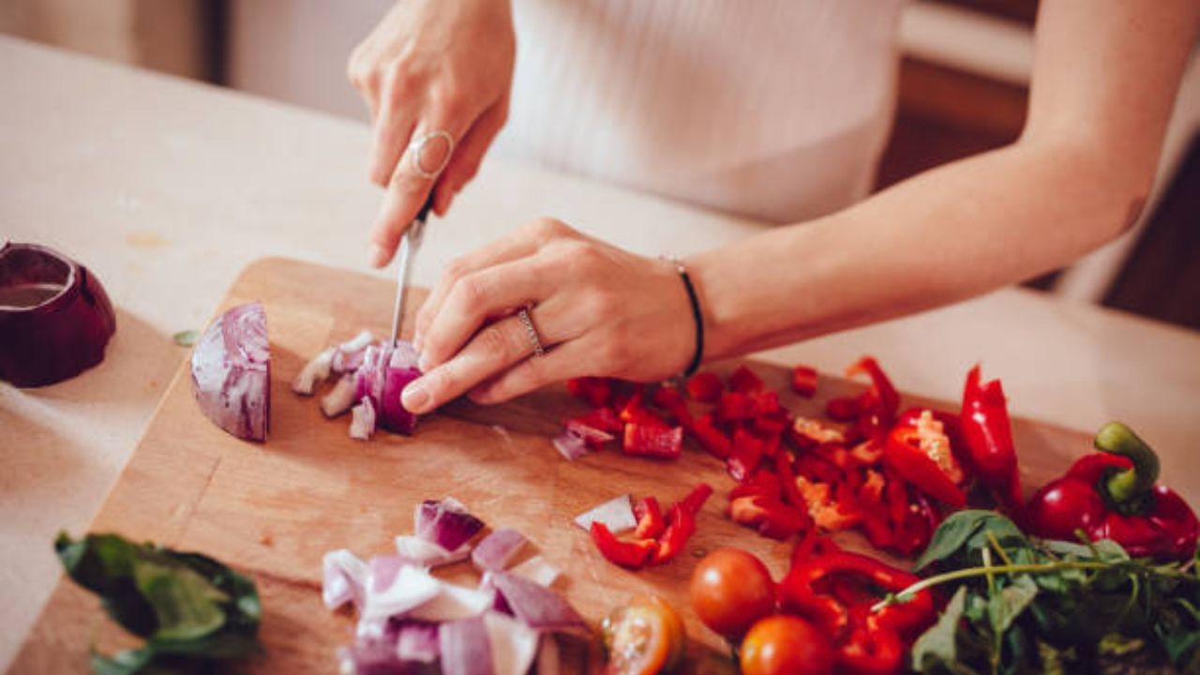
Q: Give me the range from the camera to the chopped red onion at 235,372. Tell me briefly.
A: 48.5 cm or so.
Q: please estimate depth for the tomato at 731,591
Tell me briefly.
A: Around 45.6 cm.
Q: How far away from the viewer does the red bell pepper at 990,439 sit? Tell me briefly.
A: Around 54.8 cm.
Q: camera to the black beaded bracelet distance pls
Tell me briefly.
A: The depth is 54.7 cm.
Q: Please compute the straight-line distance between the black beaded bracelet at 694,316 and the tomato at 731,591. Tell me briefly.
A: Best guess: 15.7 cm.
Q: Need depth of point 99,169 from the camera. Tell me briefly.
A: About 63.9 cm.
